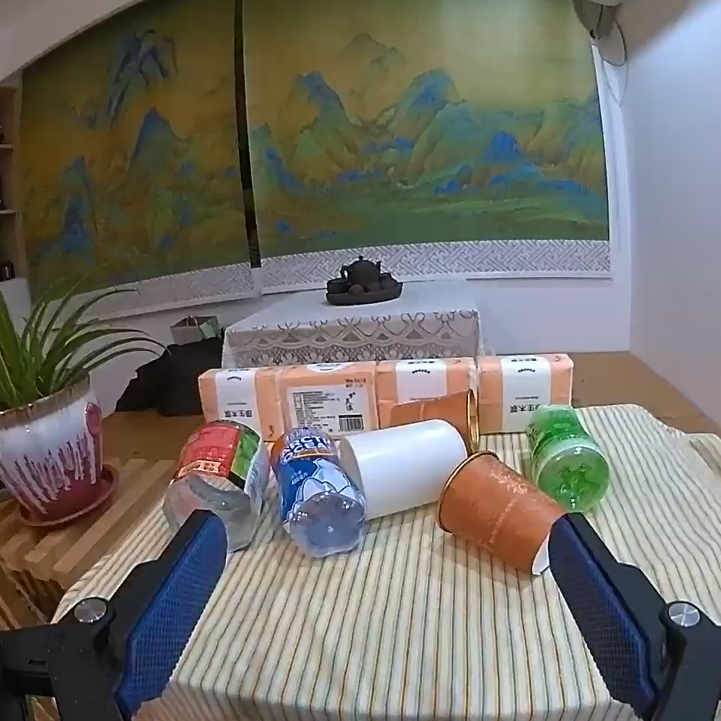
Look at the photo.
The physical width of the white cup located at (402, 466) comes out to 6.9 centimeters.
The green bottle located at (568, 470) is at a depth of 35.5 centimeters.
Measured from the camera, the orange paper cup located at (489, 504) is 31.1 centimeters away.
